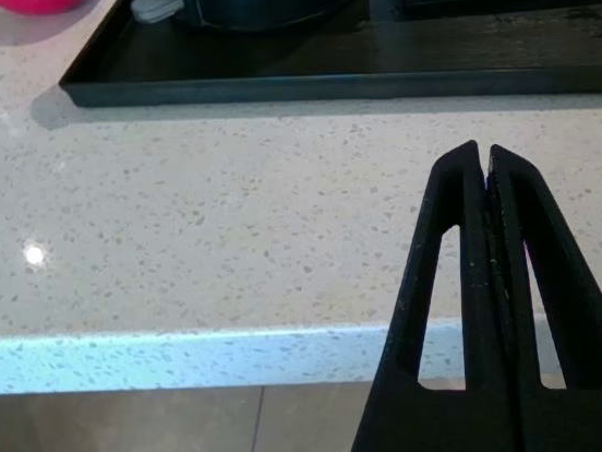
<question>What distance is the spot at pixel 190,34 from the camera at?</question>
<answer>18 inches</answer>
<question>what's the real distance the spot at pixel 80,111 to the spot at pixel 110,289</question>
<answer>6 inches</answer>
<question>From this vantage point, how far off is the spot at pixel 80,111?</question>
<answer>17 inches</answer>
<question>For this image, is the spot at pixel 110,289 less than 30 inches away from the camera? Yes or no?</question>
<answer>yes</answer>
